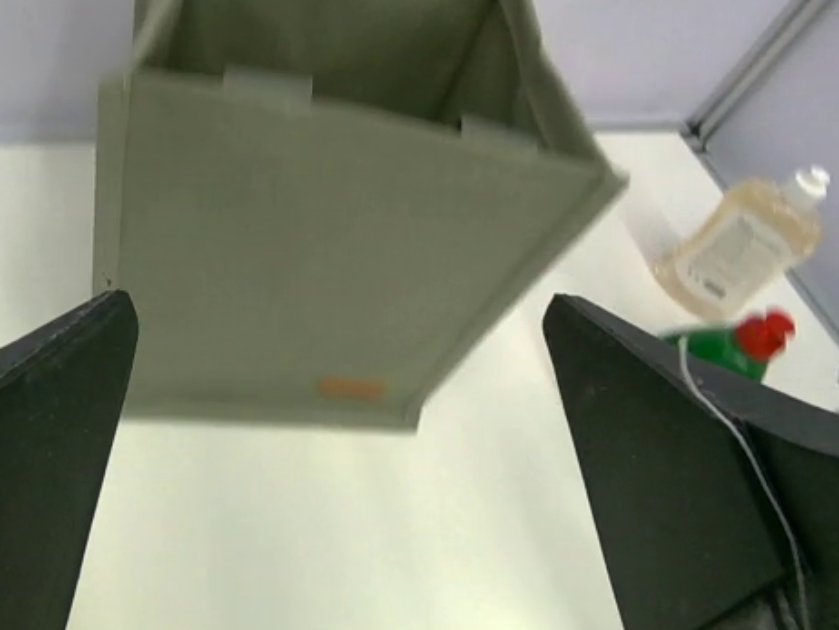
| true width of the bottle at column 761, row 231 | 8.4 cm |
| physical length of the bottle at column 761, row 231 | 18.5 cm |
| larger camera distance the small orange label or the bottle at column 761, row 231 | The bottle |
| distance from camera to the red cap | 46.0 cm |
| estimated 3D distance, the bottle at column 761, row 231 to the small orange label at column 342, row 389 | 42.5 cm |
